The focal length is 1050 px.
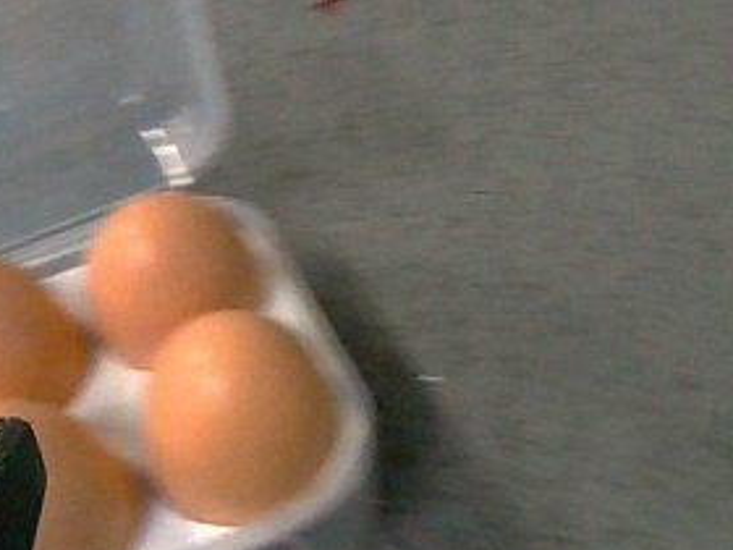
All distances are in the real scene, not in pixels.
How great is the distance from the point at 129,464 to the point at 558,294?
127 millimetres

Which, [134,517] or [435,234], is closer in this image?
[134,517]

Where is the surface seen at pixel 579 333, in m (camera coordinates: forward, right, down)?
(0.278, 0.057, 0.015)

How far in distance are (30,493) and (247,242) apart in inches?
6.13

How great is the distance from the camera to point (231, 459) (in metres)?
0.208

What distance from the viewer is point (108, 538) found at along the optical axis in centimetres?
21.0

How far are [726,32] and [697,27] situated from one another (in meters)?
0.010

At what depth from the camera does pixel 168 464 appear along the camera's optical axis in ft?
0.695

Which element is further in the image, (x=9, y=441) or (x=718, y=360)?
(x=718, y=360)

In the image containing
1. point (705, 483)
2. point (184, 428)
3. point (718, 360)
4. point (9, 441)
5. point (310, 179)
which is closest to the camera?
point (9, 441)

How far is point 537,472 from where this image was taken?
25.1 cm

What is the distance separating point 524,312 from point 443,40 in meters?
0.137

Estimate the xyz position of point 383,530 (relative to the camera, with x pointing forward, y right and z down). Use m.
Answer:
(0.245, 0.004, 0.059)

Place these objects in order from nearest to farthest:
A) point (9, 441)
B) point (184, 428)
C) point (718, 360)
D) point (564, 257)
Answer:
point (9, 441) < point (184, 428) < point (718, 360) < point (564, 257)

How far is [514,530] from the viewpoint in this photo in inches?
9.48

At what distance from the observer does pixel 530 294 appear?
0.953 feet

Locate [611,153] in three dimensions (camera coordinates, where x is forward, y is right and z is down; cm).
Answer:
(32.8, 7.7, -3.9)

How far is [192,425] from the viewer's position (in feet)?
0.682

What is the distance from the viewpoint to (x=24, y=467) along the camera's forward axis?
99 mm

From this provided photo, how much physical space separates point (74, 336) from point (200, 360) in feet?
0.167

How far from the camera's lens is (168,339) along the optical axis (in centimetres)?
23.7

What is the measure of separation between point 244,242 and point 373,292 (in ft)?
0.189

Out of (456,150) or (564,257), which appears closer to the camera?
(564,257)
